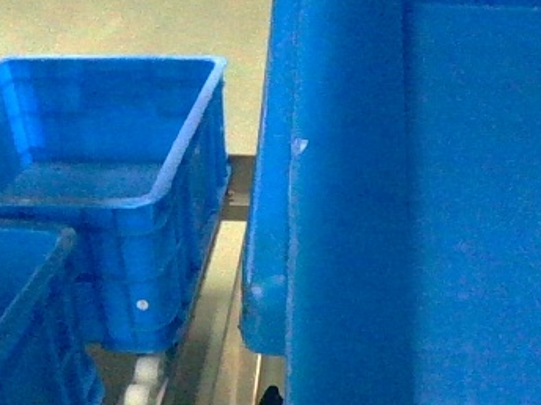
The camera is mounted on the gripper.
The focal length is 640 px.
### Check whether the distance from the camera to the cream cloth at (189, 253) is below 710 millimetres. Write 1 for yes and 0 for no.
I can't answer that: there isn't a cream cloth in the photo.

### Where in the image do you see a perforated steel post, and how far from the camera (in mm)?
There isn't a perforated steel post in this view.

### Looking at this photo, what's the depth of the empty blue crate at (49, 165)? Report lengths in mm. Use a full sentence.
From the viewpoint of this photo, the empty blue crate at (49, 165) is 955 millimetres away.

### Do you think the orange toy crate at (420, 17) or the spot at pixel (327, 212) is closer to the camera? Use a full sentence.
I can't answer that: there isn't an orange toy crate in the photo.

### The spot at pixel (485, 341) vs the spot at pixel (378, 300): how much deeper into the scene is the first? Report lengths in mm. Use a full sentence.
The depth of the spot at pixel (485, 341) exceeds that of the spot at pixel (378, 300) by 162 millimetres.

